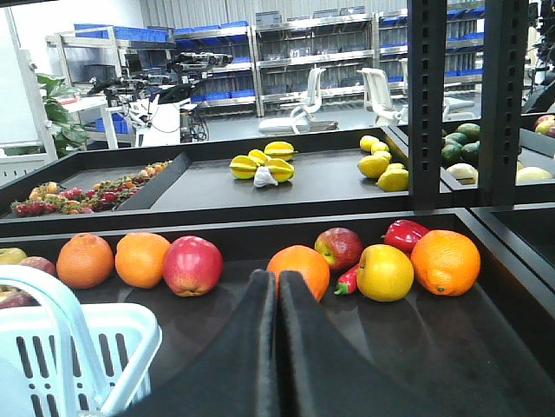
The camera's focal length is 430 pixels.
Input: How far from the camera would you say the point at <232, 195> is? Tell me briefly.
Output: Maybe 1.194 metres.
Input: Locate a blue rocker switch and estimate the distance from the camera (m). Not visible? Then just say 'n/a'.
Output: n/a
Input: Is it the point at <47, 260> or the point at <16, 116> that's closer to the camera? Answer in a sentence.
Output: The point at <47, 260> is nearer.
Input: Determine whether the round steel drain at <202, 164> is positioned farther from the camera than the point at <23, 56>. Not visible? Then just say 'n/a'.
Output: n/a
